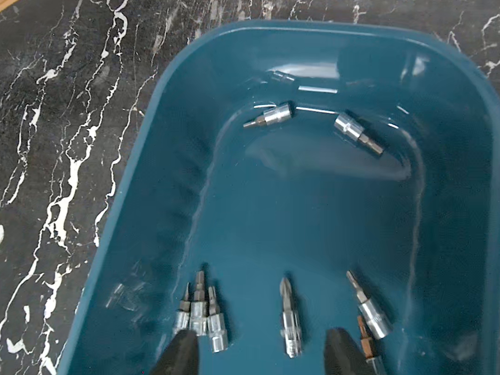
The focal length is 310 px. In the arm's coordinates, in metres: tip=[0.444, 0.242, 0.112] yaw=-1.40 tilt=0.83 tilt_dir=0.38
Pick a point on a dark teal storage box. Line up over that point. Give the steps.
Dark teal storage box: pixel (258, 204)
Where the gripper would land: (297, 317)
Offset right in the image: about -0.026 m
Offset up in the image: about 0.063 m
Image right, in the arm's axes = (cos(yaw), sin(yaw)) = (cos(-1.40), sin(-1.40)) = (0.170, -0.985)
Image up, in the arm's axes = (-sin(yaw), cos(yaw)) = (0.985, 0.170)
Move = offset right * image right + offset up * image up = -0.026 * (0.170, -0.985) + 0.063 * (0.985, 0.170) = (0.058, 0.036) m
Goal = tip + move = (0.444, 0.242) + (0.058, 0.036) = (0.502, 0.278) m
Distance to move = sqrt(0.058^2 + 0.036^2) = 0.068 m
Lined up to begin with (within 0.02 m)? 0.068 >= 0.02, so no
